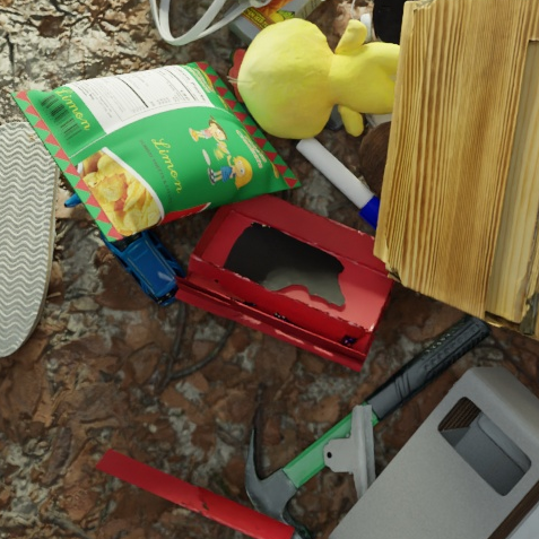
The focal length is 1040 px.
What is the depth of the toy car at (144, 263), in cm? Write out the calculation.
Endpoints: (117, 240), (169, 303)
Physical size ≈ 9.1 cm
Apparent size = √((169 − 117)² + (303 − 240)²) = 82 px
Distance from the camera = focal length × physical size ÷ apparent size = 1040 × 9.1 ÷ 82 = 115.4 cm
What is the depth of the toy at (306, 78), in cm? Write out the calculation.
Endpoints: (233, 78), (396, 78)
Physical size ≈ 17.9 cm
Apparent size = 396 − 233 = 163 px
Distance from the camera = focal length × physical size ÷ apparent size = 1040 × 17.9 ÷ 163 = 114.2 cm
